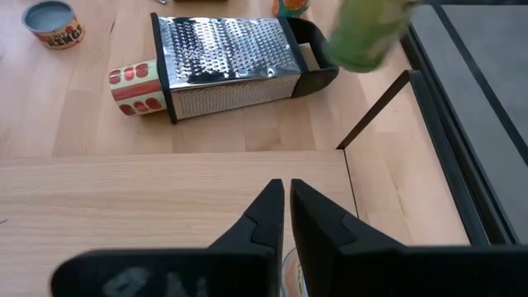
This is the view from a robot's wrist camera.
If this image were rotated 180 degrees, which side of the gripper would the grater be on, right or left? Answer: right
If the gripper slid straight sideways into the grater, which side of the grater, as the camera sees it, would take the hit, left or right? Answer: right
